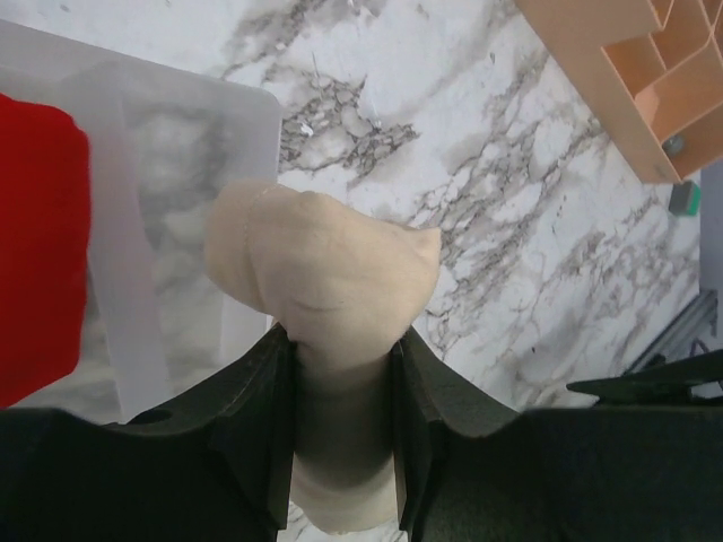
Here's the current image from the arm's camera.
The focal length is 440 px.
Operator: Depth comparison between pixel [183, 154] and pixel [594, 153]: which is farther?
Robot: pixel [594, 153]
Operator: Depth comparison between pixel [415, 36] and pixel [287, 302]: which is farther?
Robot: pixel [415, 36]
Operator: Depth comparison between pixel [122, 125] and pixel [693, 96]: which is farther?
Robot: pixel [693, 96]
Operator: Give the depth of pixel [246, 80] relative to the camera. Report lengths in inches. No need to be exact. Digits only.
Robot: 9
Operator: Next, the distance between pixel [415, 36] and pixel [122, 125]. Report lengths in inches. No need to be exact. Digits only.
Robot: 8
